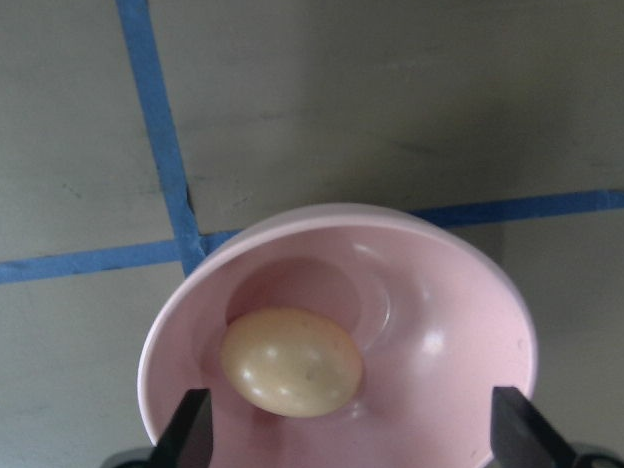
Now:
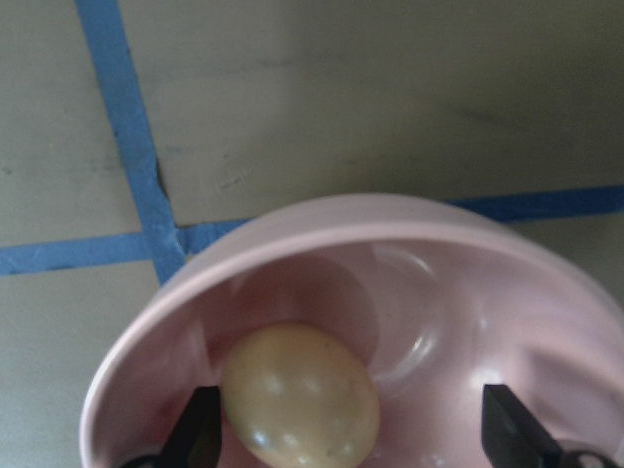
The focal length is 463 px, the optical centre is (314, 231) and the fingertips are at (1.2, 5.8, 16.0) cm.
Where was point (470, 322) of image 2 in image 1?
[417, 295]
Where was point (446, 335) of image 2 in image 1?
[403, 308]
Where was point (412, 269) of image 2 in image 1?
[374, 259]
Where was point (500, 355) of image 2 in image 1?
[442, 321]
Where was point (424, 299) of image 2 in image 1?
[384, 281]
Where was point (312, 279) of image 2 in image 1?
[301, 271]
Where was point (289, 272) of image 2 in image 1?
[283, 266]
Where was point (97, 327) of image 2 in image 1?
[136, 316]
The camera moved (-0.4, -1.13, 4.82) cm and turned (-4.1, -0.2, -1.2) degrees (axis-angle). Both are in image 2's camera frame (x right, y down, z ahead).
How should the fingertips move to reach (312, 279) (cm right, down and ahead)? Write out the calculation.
Match in image 1: (301, 271)
Lens distortion: small
Without the rotation = (301, 271) rotated by (4.1, 0.2, 1.2) degrees = (302, 238)
Disparity in y = 238 - 279 = -41 px
Pixels from centre = 238 - 231 = 7 px
Depth = (focal length * move down - pixels from centre * move ahead) / disparity = (463 * (-1.13) - 7 * 4.82) / (-41) = (-523.19 - 33.74) / (-41) = -556.93 / (-41) = 13.6 cm
Right of the camera = (x - centre x) * depth / focal length = (312 - 314) * 13.6 / 463 = -0.1 cm
Down from the camera = (y - centre y) * depth / focal length = (279 - 231) * 13.6 / 463 = 1.4 cm
Offset = (right, down, depth) - fingertips = (-0.1, 1.4, 13.6) - (1.2, 5.8, 16.0) = (-1.3, -4.4, -2.4) cm
Between the fingers? no
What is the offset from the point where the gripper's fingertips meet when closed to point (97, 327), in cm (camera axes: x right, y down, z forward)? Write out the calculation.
Match in image 1: (136, 316)
Lens distortion: small
Without the rotation = (136, 316) rotated by (4.1, 0.2, 1.2) degrees = (138, 278)
Disparity in y = 278 - 327 = -49 px
Pixels from centre = 278 - 231 = 47 px
Depth = (focal length * move down - pixels from centre * move ahead) / disparity = (463 * (-1.13) - 47 * 4.82) / (-49) = (-523.19 - 226.54) / (-49) = -749.73 / (-49) = 15.3 cm
Right of the camera = (x - centre x) * depth / focal length = (97 - 314) * 15.3 / 463 = -7.2 cm
Down from the camera = (y - centre y) * depth / focal length = (327 - 231) * 15.3 / 463 = 3.2 cm
Offset = (right, down, depth) - fingertips = (-7.2, 3.2, 15.3) - (1.2, 5.8, 16.0) = (-8.4, -2.6, -0.7) cm
Between the fingers? no
